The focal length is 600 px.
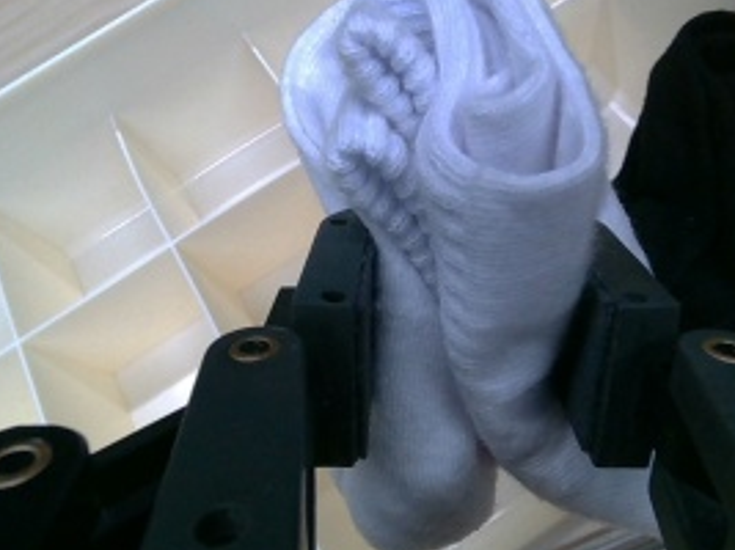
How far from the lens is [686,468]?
69mm

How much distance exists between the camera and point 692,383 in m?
0.066

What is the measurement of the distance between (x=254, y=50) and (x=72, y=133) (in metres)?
0.072

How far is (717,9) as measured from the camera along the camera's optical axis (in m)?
0.143

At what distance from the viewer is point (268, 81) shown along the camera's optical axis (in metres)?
0.240

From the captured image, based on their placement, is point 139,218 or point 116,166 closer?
point 116,166

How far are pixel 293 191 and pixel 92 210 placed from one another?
0.099 m

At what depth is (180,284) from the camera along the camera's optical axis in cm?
21.2

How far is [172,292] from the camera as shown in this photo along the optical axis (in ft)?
0.699

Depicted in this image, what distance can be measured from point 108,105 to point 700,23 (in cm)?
19.3

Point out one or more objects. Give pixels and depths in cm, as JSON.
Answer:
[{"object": "cream divided plastic tray", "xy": [108, 188], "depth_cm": 24.7}, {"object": "rolled white sock", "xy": [455, 204], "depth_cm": 7.5}]

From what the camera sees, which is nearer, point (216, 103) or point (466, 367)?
point (466, 367)

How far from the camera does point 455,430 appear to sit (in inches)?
3.54

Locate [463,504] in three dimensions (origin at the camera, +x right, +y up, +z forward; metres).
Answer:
(0.015, -0.036, 0.093)

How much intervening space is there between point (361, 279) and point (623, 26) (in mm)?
171

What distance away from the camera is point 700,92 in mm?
137

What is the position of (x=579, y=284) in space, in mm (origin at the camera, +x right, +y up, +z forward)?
(30, -1, 83)

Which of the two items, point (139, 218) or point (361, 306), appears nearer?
point (361, 306)
